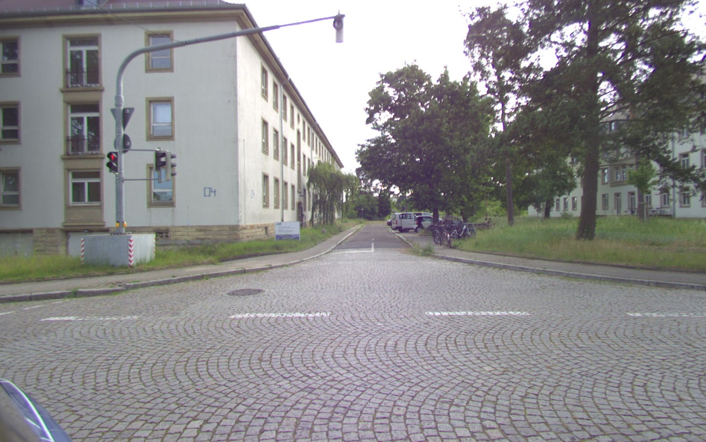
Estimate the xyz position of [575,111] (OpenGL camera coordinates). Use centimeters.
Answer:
(740, 353, -1329)

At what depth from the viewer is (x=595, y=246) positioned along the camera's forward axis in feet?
46.9

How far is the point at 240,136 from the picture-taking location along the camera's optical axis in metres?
21.6

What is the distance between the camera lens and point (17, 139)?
24.5m

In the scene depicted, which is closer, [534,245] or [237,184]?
[534,245]

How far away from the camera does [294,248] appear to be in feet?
61.2

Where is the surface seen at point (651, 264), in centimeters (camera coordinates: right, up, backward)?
(776, -110, -1046)

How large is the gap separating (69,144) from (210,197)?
8.23 meters

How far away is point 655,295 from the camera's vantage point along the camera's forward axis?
7.20m

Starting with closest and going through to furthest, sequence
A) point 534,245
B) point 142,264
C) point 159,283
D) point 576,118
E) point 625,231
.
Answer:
point 159,283
point 142,264
point 576,118
point 534,245
point 625,231

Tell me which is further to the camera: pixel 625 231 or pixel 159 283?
pixel 625 231

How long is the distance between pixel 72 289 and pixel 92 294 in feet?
1.44

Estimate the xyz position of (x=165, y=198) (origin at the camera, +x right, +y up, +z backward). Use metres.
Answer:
(-11.35, 1.32, -24.51)

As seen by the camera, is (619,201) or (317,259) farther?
(619,201)

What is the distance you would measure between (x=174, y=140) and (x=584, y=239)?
20300mm

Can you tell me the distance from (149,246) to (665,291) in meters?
13.2

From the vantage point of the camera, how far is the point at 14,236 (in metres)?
22.4

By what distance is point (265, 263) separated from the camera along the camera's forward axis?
14.0m

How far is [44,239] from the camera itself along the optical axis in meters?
21.8

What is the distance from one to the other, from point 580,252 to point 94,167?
75.7 feet

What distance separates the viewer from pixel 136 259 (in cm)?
1183

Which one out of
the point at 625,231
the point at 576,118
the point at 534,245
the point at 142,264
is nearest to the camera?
the point at 142,264

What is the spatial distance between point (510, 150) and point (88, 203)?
2138 cm
